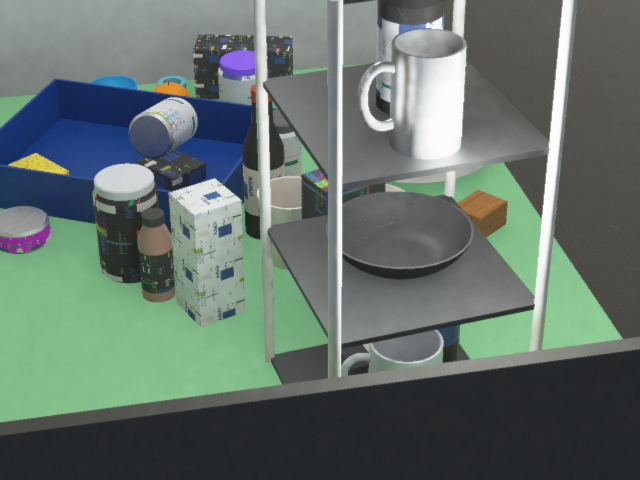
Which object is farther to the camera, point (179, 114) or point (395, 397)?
point (179, 114)

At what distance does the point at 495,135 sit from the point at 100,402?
0.605 metres

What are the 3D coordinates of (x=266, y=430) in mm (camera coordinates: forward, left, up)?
(1342, 53, -188)

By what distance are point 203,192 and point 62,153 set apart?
53.3cm

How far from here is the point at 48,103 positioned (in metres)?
2.269

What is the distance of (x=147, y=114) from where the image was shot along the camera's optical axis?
2081 millimetres

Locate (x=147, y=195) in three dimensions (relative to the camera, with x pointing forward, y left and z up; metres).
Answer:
(1.838, 0.233, 0.060)

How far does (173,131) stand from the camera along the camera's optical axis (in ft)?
6.845

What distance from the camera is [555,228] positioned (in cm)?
331.4

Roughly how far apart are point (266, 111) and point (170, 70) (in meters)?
1.088

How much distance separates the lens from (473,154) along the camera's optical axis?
1382 mm

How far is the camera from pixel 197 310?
1.796m

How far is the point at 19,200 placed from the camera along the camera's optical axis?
2052 millimetres

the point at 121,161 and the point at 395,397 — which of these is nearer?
the point at 395,397

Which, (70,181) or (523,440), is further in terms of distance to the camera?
(70,181)

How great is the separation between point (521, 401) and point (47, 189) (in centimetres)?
91.2

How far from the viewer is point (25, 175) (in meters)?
2.023
